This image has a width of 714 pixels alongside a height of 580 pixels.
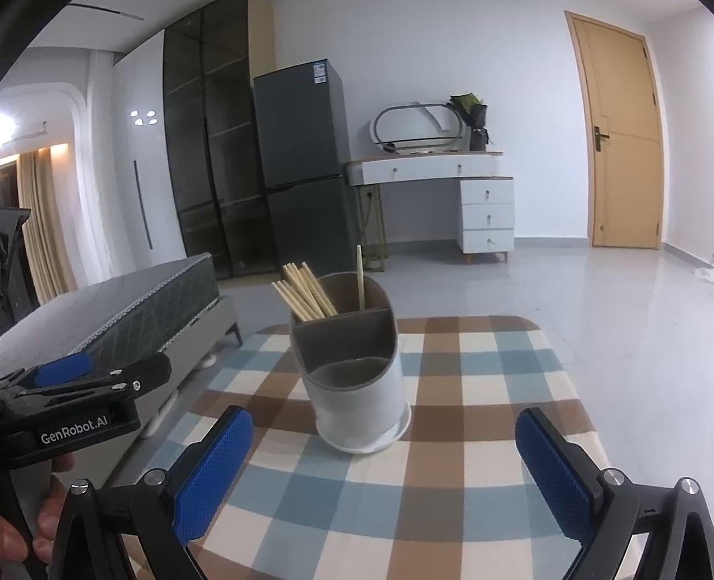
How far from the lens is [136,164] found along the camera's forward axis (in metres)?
2.01

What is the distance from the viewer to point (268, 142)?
5.727 feet

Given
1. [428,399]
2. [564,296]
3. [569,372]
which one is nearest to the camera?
[428,399]

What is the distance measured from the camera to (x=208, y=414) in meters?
0.43

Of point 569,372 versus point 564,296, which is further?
point 564,296

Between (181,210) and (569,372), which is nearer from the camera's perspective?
(569,372)

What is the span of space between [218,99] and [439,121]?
1.57m

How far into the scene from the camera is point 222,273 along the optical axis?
225.3cm

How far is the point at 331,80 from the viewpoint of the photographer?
1.63 meters

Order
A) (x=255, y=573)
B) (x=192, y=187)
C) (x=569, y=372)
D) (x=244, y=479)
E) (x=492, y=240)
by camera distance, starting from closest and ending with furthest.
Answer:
(x=255, y=573) → (x=244, y=479) → (x=569, y=372) → (x=492, y=240) → (x=192, y=187)

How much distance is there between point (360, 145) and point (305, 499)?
7.596 ft

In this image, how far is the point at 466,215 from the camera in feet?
5.97

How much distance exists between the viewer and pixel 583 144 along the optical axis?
6.066ft

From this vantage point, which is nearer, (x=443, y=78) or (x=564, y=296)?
(x=564, y=296)

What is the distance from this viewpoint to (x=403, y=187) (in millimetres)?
2274

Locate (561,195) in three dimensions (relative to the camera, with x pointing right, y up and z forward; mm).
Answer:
(1604, 801, 2058)

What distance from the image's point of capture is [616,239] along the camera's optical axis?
2.06 meters

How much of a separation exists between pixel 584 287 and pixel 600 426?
3.610ft

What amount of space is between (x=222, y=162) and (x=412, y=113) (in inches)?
53.91

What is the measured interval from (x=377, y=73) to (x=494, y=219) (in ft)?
4.56

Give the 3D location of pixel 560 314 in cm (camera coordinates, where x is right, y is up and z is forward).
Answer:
(91.9, -9.3, 121.0)

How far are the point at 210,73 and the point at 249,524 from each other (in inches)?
98.20

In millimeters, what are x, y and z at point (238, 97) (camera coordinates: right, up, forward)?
(-820, 1311, 1739)
